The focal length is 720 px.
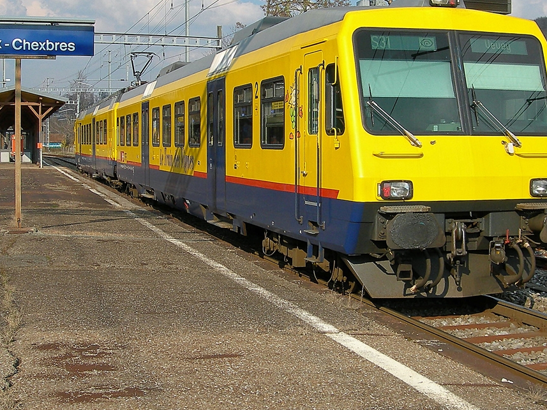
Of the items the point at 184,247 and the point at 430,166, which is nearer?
the point at 430,166

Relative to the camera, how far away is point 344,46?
692cm

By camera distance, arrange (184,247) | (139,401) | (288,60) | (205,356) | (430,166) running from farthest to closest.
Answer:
(184,247)
(288,60)
(430,166)
(205,356)
(139,401)

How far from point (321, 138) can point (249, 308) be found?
190 cm

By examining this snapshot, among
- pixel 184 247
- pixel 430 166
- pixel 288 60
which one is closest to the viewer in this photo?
pixel 430 166

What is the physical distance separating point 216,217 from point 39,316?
18.2 ft

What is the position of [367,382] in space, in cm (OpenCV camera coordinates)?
(66, 126, 513)

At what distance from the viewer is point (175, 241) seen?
11985mm

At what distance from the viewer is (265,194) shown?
9.25m

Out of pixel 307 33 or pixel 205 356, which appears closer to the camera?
pixel 205 356

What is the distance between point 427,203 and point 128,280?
3.80 m

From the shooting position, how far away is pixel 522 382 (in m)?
5.33

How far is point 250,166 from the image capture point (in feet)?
32.0

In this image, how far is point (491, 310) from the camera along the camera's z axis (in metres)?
7.71

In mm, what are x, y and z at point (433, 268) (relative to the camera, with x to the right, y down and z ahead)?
(1546, 609, 7009)

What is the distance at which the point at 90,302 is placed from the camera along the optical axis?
7347 mm

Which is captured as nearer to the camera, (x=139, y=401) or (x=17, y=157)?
(x=139, y=401)

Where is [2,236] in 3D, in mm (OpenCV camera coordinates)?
(-4547, 538, 11852)

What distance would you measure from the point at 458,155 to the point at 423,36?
50.3 inches

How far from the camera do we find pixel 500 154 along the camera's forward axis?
23.1ft

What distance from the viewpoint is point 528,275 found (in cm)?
721

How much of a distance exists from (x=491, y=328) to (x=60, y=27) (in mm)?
8949

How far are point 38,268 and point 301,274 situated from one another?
3405mm
